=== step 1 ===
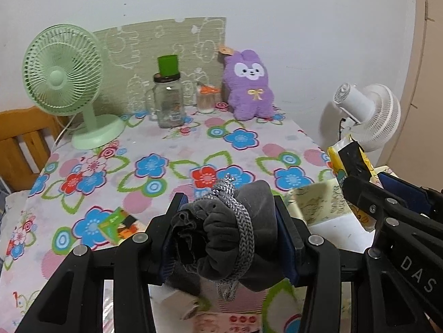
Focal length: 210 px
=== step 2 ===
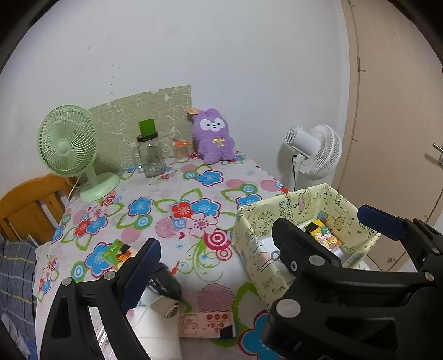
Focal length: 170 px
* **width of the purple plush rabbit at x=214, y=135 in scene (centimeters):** 14
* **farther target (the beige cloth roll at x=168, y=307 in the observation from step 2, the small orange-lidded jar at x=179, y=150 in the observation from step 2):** small orange-lidded jar
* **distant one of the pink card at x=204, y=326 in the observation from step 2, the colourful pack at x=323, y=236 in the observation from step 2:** colourful pack
